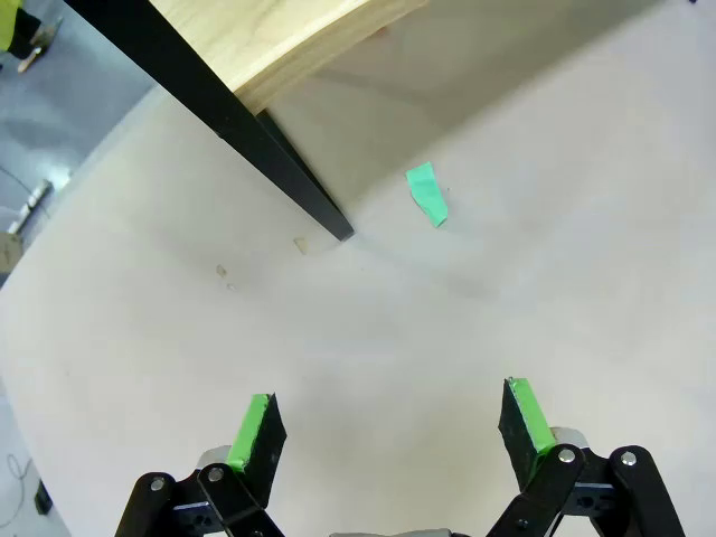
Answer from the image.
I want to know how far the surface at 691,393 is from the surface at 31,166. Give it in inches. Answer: About 96.1 inches apart.
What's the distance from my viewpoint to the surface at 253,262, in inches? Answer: Somewhere near 10.3 inches.
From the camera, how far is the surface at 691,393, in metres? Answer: It's 0.196 metres away.
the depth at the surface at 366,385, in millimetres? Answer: About 239 millimetres.
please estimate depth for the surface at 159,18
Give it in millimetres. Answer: 61 millimetres.
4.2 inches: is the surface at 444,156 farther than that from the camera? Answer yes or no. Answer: Yes.
